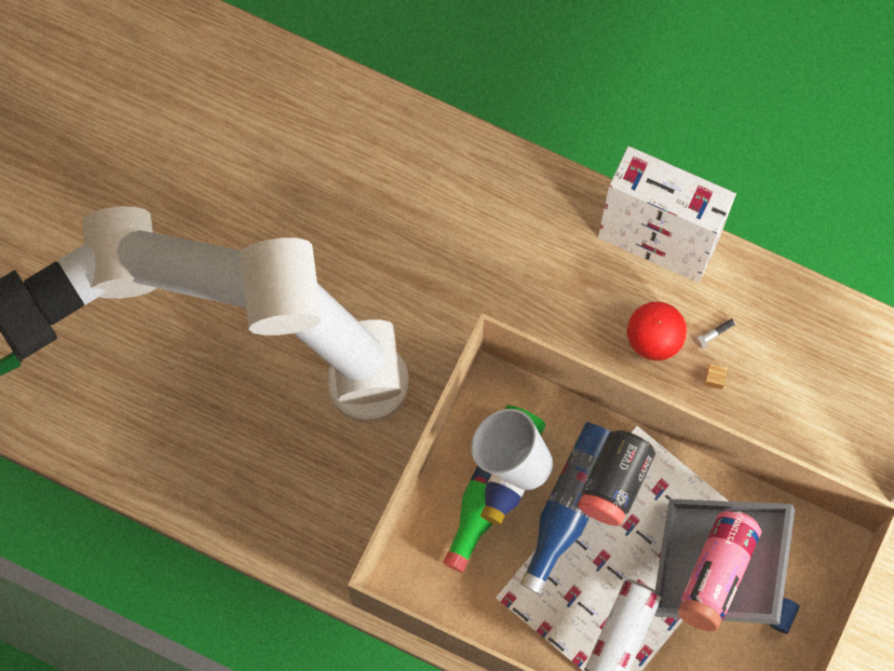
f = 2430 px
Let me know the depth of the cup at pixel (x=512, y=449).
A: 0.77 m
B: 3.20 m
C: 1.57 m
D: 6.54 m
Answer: B: 3.20 m
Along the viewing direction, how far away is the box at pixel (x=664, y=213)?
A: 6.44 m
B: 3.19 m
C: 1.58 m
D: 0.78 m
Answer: B: 3.19 m
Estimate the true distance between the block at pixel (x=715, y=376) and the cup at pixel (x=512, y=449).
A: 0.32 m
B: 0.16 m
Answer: A: 0.32 m
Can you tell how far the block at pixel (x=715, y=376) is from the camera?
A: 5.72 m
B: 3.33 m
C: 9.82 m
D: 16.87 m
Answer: B: 3.33 m
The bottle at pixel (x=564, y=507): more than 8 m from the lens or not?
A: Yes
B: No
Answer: B: No
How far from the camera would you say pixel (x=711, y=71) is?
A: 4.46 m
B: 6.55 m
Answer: A: 4.46 m
